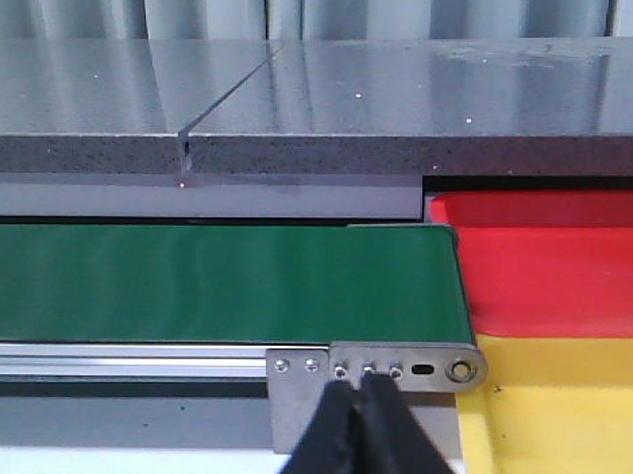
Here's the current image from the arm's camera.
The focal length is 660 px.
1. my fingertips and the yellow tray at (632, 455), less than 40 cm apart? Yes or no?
yes
